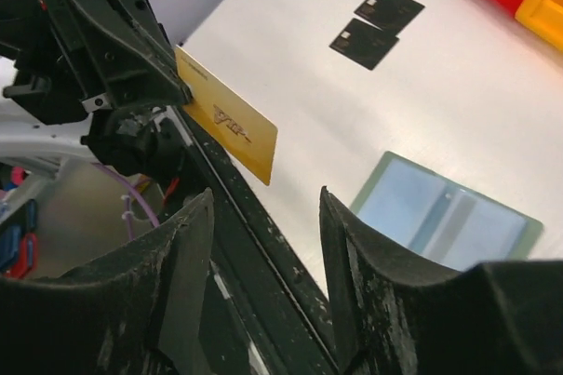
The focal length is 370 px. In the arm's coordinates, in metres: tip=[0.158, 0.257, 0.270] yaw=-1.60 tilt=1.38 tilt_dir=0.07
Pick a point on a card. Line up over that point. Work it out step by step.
Card: pixel (362, 42)
Spot straight below the gripper: (405, 282)
Offset right in the picture ≈ -0.003 m
Offset up in the picture ≈ 0.304 m
Picture right, in the arm's axes = (cos(yaw), sin(yaw)) = (cos(-1.60), sin(-1.60)) = (-0.029, -1.000)
Picture up, in the arm's axes = (-sin(yaw), cos(yaw)) = (1.000, -0.029)
Move = offset right × picture right + offset up × picture up = -0.003 × (-0.029, -1.000) + 0.304 × (1.000, -0.029) = (0.304, -0.006) m
New position = tip + move = (0.158, 0.257) + (0.304, -0.006) = (0.462, 0.251) m
Distance to move = √(0.304² + (-0.006)²) = 0.304 m
Already lined up (within 0.02 m)? 0.304 ≥ 0.02, so no
